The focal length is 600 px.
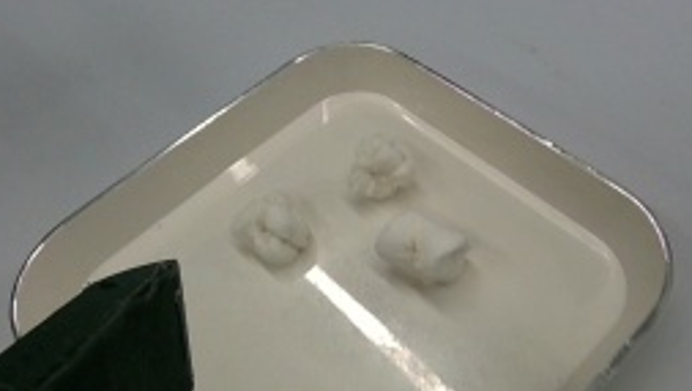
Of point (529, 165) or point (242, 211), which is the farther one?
point (242, 211)

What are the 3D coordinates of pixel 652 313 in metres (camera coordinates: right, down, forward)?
(0.076, 0.029, 0.138)

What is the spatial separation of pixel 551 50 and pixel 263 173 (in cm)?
12.0

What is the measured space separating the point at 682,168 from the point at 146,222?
18.0 centimetres

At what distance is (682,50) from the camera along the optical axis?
8.46 inches

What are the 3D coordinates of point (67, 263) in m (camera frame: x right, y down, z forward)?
(-0.088, 0.022, 0.197)

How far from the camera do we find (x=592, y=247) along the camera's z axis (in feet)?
0.560

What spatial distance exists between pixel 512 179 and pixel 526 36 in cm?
7.5

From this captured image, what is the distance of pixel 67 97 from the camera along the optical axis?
26.8cm

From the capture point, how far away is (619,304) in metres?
0.157

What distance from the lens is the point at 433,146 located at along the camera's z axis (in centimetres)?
20.7

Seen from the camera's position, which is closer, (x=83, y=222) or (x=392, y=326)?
(x=392, y=326)

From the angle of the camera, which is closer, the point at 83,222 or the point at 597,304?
the point at 597,304

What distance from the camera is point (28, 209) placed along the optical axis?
231 mm

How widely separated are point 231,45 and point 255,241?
116 millimetres

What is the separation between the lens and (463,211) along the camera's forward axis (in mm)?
188

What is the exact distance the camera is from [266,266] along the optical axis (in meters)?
0.191

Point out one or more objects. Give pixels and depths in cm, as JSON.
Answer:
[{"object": "lumps", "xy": [422, 247], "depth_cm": 16.3}, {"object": "tray", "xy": [644, 247], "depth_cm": 15.5}]
